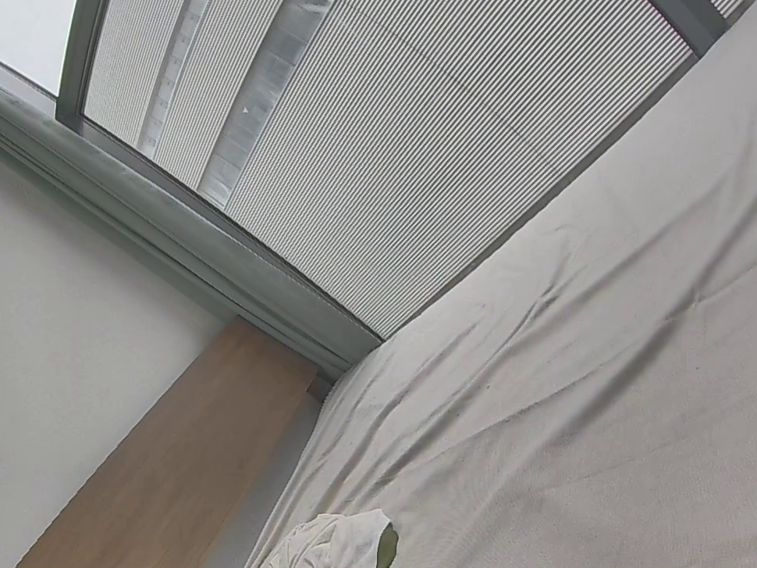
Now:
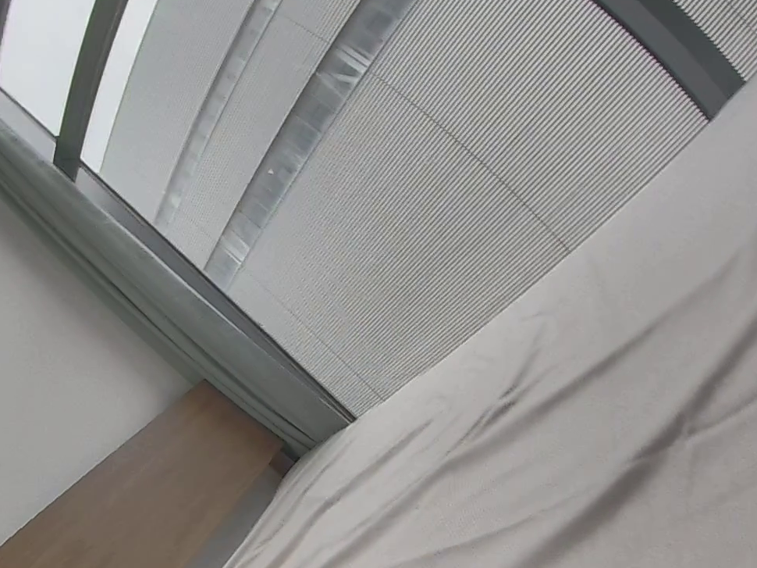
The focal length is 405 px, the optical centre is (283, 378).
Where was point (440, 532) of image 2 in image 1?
[517, 398]
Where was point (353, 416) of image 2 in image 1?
[382, 336]
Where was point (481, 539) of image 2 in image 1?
[558, 393]
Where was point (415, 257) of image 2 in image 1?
[437, 183]
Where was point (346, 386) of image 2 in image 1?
[368, 309]
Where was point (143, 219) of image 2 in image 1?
[156, 166]
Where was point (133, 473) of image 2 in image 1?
[189, 408]
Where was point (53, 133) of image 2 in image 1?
[50, 91]
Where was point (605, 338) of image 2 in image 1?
[626, 242]
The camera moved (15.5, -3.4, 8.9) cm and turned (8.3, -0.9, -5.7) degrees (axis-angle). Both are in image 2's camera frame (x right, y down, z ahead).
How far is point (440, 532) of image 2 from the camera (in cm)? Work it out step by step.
Same point in image 1: (517, 398)
Lens distortion: too large to triangulate
Depth ≈ 41.5 cm
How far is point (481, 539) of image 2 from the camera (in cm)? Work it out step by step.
Same point in image 1: (558, 393)
Lens distortion: too large to triangulate
Depth ≈ 34.8 cm
